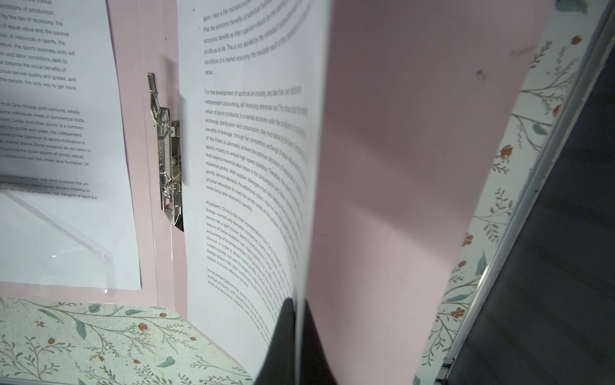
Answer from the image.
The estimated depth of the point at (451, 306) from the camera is 10.5 in.
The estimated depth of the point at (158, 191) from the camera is 8.5 in.
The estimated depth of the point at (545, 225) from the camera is 10.4 in.
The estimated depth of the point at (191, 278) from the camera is 9.2 in.
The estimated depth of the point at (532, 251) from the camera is 10.7 in.
